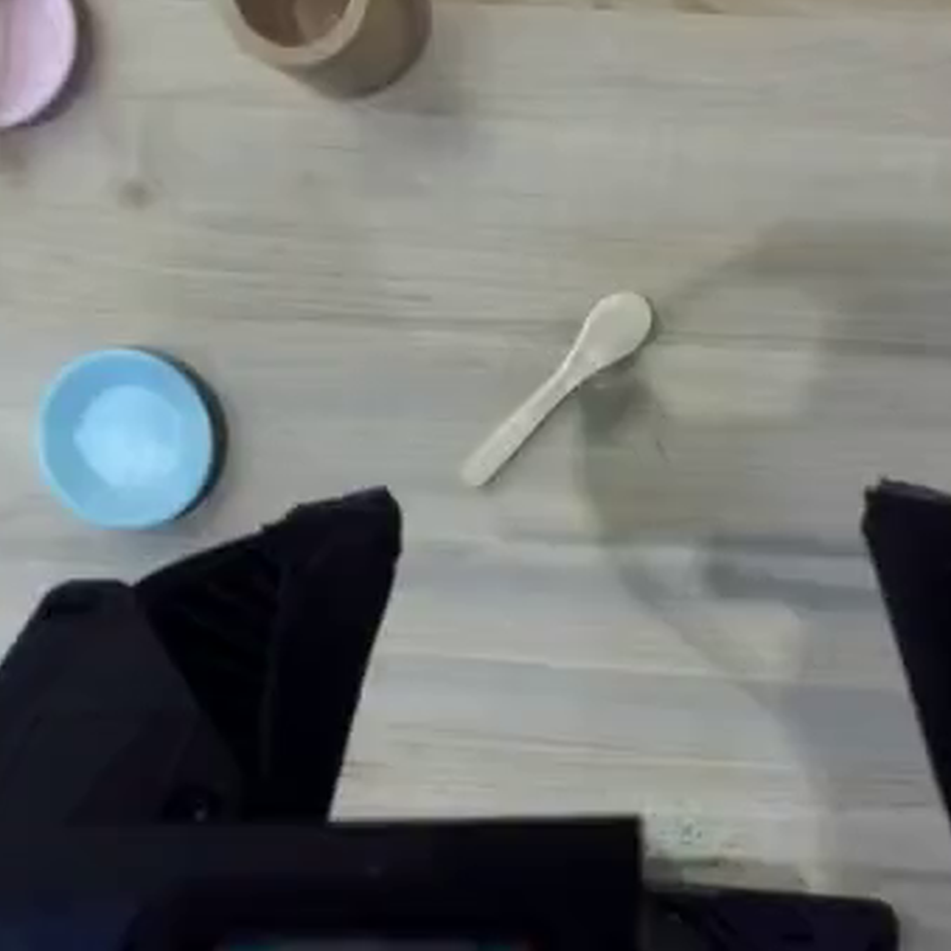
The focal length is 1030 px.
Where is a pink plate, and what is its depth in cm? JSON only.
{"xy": [35, 7], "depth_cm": 42.9}
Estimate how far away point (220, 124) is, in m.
0.437
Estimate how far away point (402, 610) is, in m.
0.456
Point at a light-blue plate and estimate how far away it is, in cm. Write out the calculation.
Position in the image: (127, 427)
Edge pixels: (37, 439), (217, 439)
Span in the image = 217 - 37 = 180 px
Actual span ≈ 8.0 cm
Distance = focal length * actual span / span in the image = 1030 * 8.0 / 180 = 45.8 cm
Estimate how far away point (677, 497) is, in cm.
44.4
